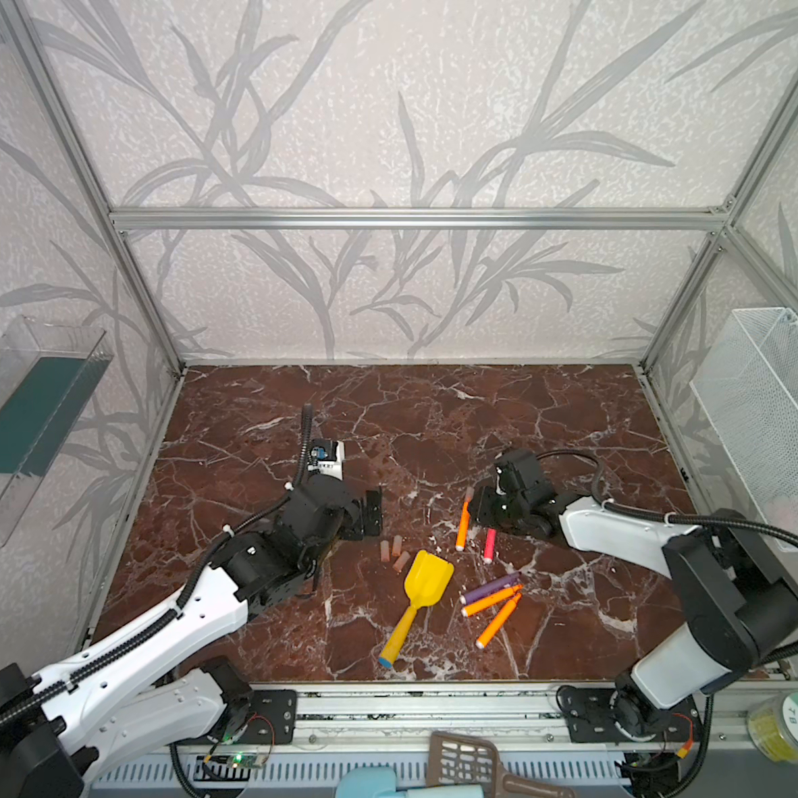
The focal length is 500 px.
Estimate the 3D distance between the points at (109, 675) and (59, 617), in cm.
54.6
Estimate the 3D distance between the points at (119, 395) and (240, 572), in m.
0.686
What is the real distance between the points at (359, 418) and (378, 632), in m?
0.462
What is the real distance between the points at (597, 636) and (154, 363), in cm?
110.1
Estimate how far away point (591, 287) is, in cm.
112.5
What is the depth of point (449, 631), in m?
0.837
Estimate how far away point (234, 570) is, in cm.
53.0
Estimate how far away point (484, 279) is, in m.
1.104
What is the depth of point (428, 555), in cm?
90.4
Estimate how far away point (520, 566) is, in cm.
91.0
